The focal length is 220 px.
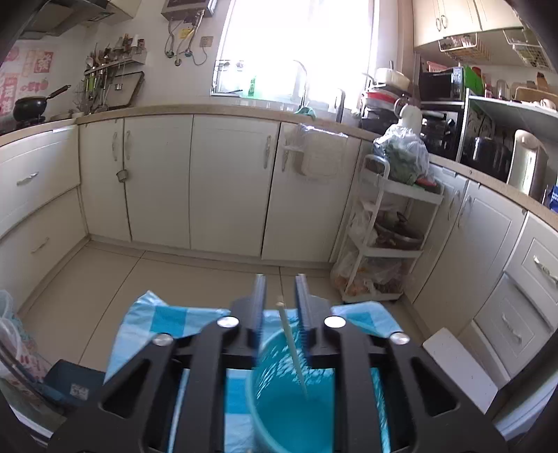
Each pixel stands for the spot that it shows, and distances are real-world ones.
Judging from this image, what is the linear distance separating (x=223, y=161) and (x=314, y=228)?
52.4 cm

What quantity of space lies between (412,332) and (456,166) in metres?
0.775

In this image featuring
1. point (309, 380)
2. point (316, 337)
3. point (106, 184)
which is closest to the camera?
point (316, 337)

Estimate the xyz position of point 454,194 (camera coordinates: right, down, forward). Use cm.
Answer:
(74.3, -13.5, 66.1)

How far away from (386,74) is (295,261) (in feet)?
4.145

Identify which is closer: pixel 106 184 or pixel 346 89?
pixel 106 184

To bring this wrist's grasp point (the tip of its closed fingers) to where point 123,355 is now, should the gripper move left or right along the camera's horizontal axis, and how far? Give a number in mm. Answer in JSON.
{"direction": "left", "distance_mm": 218}

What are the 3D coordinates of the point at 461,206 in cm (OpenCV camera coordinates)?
(74.4, -8.3, 62.6)

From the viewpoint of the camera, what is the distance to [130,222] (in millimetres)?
944

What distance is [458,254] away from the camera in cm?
63.0

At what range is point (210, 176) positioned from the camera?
87.8cm

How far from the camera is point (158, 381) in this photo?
0.049 meters

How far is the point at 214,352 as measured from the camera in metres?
0.064

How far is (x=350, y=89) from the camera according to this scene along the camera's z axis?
4.039ft

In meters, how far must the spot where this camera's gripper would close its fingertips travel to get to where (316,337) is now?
0.055

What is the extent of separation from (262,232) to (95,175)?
0.953 meters

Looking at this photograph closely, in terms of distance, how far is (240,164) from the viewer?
86.6cm

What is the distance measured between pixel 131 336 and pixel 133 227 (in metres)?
0.923

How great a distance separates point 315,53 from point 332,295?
60.37 inches

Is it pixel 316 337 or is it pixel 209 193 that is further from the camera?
pixel 209 193

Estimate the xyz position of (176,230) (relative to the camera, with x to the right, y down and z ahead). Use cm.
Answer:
(-50.3, 2.2, 98.9)

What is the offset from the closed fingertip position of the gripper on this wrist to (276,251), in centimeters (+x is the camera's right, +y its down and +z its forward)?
(-0.6, 8.8, 94.3)

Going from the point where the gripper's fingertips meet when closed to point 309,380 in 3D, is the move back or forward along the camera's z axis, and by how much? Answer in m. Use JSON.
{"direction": "forward", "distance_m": 0.070}

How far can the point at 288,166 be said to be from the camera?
880 mm

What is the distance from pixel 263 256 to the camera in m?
1.088

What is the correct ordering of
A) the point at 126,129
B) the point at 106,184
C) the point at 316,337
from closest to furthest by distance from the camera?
the point at 316,337 < the point at 126,129 < the point at 106,184
